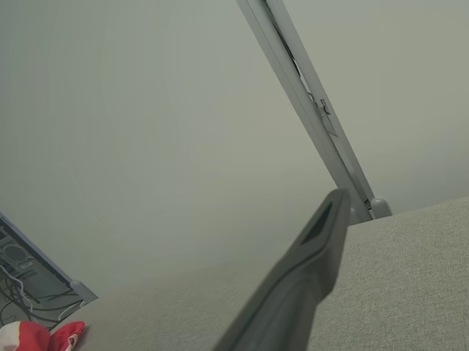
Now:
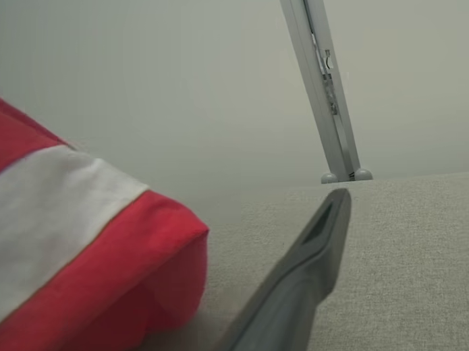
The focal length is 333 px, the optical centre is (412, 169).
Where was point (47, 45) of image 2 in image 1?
[80, 141]
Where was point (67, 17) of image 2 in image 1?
[91, 114]
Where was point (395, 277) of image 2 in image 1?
[402, 327]
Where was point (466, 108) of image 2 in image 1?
[462, 125]
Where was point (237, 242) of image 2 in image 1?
hidden
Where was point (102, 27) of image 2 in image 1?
[123, 117]
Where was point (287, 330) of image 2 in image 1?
on the gripper
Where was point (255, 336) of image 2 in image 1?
on the gripper
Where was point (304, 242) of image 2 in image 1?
on the gripper
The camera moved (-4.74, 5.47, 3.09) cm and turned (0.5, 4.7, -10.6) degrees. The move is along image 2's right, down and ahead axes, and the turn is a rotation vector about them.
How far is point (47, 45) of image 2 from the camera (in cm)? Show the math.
Same point in image 1: (80, 141)
Lens distortion: too large to triangulate
Depth by eye ≈ 66.6 cm
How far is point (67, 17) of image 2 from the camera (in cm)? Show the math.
Same point in image 1: (91, 114)
Lens distortion: too large to triangulate
Depth by eye ≈ 63.6 cm
